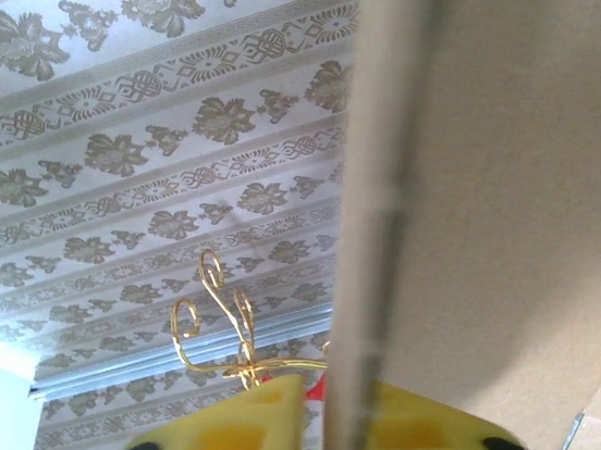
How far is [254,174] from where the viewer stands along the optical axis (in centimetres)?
56.3

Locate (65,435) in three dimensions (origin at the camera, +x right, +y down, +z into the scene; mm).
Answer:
(-485, 435, 875)

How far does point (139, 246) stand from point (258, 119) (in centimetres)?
28.4

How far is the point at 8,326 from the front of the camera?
0.75 meters

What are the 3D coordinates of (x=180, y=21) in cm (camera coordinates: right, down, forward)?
(-11.2, -19.0, 40.0)

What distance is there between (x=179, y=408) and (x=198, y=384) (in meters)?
0.06

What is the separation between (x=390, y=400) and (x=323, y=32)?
41.7cm

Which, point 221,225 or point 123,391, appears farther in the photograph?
point 123,391

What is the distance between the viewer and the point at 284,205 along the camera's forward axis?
0.62m

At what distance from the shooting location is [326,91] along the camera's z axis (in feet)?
1.58

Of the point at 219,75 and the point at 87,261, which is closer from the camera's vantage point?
the point at 219,75

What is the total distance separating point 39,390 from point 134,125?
74.0cm

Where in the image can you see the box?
(506, 190)

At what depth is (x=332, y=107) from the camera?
49.9cm

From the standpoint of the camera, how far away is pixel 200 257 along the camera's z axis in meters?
0.67

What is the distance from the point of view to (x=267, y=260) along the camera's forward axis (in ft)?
2.36

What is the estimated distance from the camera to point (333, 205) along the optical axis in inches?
25.06

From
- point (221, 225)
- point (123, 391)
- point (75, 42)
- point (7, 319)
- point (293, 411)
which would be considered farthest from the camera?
point (123, 391)
